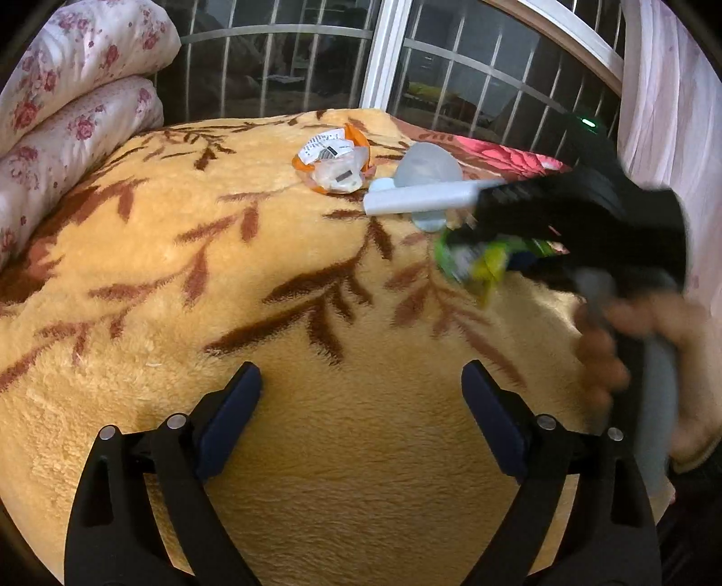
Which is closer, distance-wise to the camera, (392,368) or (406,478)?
(406,478)

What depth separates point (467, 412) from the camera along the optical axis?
0.112 metres

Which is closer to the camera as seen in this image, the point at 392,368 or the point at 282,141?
the point at 392,368

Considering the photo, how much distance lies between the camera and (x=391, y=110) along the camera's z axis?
0.580m

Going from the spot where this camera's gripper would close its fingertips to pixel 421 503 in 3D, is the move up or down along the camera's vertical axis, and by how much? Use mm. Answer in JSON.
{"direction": "down", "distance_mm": 41}

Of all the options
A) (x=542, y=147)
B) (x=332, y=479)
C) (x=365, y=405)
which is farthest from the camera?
(x=542, y=147)

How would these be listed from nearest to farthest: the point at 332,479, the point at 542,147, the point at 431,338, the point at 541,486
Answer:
the point at 541,486, the point at 332,479, the point at 431,338, the point at 542,147

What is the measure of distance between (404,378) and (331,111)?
50.0 centimetres

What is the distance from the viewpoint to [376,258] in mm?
196

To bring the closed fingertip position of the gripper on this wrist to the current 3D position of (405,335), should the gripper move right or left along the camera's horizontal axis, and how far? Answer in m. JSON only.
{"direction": "right", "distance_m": 0.023}

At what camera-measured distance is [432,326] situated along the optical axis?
6.35 inches

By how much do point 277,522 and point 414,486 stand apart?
5.0 cm

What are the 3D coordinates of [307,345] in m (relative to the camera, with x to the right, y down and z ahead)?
(-0.026, 0.025, 0.130)

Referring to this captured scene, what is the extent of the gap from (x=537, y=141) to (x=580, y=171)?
2.621ft

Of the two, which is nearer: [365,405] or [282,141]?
[365,405]

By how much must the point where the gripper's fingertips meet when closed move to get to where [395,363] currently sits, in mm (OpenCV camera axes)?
(16, -1, 1)

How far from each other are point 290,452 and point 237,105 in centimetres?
73.8

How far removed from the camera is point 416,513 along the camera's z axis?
0.075 metres

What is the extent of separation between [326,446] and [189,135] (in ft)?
1.490

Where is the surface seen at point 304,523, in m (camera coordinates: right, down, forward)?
(-0.019, 0.075, 0.067)

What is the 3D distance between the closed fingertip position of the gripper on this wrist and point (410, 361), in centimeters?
2.4

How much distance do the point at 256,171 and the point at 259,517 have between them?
28.7 centimetres

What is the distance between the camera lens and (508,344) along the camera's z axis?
155 mm

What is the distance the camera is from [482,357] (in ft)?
0.468

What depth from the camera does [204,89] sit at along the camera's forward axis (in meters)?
0.464

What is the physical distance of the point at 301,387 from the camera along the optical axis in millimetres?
110

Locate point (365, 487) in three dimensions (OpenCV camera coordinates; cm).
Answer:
(0.1, 6.8, 8.1)
